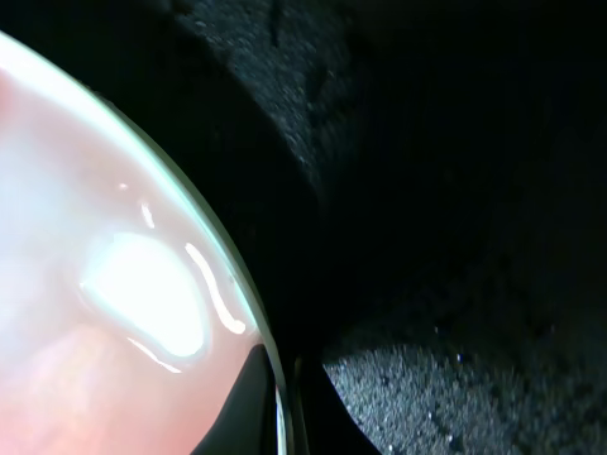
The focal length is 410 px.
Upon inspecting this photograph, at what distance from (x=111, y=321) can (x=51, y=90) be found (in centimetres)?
5.4

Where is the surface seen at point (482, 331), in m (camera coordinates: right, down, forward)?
(0.039, 0.023, 0.092)

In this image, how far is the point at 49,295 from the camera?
9.7 centimetres

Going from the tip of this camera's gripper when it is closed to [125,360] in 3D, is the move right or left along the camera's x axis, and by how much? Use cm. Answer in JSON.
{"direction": "left", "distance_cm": 3.7}

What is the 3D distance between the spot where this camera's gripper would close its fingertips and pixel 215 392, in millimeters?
16

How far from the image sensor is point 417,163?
83mm

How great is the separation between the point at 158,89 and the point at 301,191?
0.037 metres

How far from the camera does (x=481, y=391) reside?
0.318ft

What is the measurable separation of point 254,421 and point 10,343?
3.30 inches

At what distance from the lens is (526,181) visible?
81mm

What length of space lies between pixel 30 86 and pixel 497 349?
115 millimetres

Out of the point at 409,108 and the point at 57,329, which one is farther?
the point at 57,329

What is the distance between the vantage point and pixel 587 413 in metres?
0.093

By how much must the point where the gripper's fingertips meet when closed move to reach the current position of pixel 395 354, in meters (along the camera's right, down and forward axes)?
(0.029, -0.005, 0.003)

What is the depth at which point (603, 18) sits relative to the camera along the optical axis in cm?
7.1

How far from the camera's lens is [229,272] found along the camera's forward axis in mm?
88

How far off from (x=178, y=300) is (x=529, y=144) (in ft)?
0.257

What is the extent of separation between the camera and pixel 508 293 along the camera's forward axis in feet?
0.291

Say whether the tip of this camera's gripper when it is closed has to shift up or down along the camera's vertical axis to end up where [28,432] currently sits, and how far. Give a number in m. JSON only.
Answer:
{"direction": "down", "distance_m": 0.027}

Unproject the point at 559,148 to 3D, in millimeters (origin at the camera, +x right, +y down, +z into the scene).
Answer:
(47, -14, 78)

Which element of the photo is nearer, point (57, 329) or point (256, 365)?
point (256, 365)

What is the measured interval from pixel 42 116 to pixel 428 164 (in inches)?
3.17

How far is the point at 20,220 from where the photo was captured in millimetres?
92

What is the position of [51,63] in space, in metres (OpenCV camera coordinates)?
(-0.052, -0.034, 0.081)

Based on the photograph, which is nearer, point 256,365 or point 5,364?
point 256,365
